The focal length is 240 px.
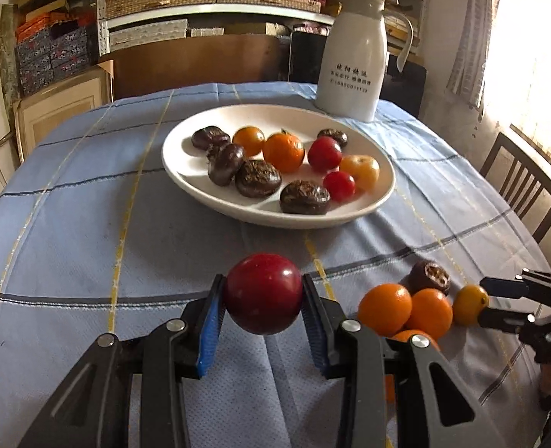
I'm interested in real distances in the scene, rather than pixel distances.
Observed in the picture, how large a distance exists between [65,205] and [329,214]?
0.288 metres

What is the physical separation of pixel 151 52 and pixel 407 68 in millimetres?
1454

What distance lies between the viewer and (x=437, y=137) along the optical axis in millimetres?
432

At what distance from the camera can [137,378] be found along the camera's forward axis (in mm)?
101

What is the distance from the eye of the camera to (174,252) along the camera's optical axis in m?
0.173

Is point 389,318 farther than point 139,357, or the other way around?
point 389,318

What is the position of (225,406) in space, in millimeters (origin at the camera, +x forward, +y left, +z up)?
(101, 26, -103)

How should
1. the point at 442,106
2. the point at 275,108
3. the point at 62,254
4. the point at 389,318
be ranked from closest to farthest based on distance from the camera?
1. the point at 389,318
2. the point at 62,254
3. the point at 275,108
4. the point at 442,106

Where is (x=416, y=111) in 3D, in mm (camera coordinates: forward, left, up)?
(1230, -947, 740)

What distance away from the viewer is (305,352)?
13.1 cm

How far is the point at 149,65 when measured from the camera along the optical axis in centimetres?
80.1

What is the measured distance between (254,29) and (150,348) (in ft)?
4.359

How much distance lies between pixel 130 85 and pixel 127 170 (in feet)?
3.151

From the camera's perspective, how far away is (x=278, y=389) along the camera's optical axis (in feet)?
0.371

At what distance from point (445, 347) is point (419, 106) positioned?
1614mm

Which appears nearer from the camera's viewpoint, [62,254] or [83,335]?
[83,335]

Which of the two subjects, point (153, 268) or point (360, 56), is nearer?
point (153, 268)

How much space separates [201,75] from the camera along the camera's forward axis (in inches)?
36.55

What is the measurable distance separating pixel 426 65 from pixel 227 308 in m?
1.787

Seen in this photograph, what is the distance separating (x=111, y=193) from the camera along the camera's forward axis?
21.2 cm

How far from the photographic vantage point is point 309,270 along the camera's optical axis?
0.176m

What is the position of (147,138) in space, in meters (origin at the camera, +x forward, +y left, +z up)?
(0.305, 0.194, 0.131)

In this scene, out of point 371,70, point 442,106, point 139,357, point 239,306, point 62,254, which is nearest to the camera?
point 139,357
